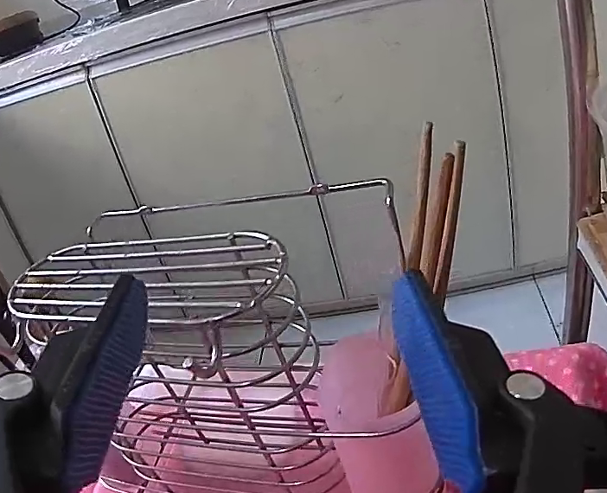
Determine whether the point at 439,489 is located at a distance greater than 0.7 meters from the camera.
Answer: no
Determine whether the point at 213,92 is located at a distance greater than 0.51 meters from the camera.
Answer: yes
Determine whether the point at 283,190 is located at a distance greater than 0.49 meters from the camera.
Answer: yes
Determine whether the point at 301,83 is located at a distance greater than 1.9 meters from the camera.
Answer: no
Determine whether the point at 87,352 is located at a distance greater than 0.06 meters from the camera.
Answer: yes
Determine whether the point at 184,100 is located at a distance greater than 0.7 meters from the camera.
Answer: yes
